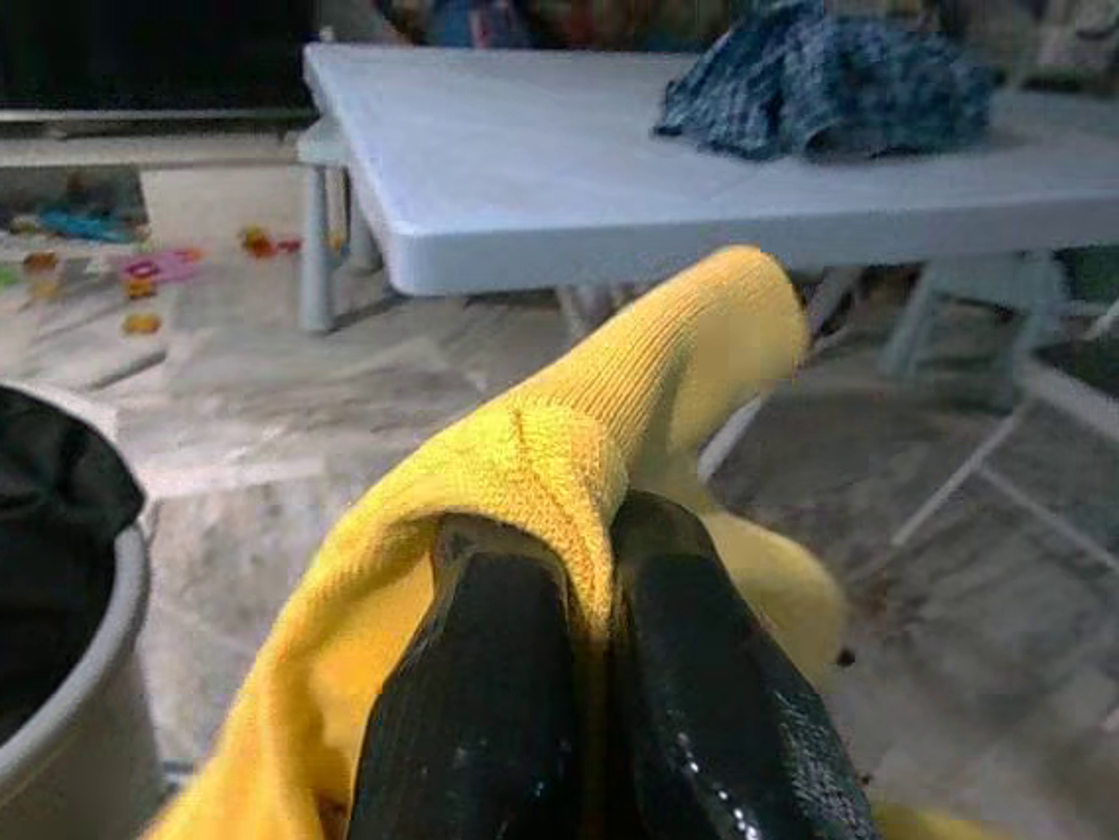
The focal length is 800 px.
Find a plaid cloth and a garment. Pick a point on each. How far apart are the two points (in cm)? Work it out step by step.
Plaid cloth: pixel (804, 79), depth ≈ 67.0 cm
Garment: pixel (6, 501), depth ≈ 40.0 cm
Gap across the image ≈ 60.7 cm
Depth gap = 67.0 − 40.0 = 27.0 cm
Distance = √(gap across the image² + depth gap²) = √(60.7² + 27.0²) = 66.4 cm
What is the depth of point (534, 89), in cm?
88.5
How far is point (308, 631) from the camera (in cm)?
10.0
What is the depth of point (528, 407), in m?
0.086
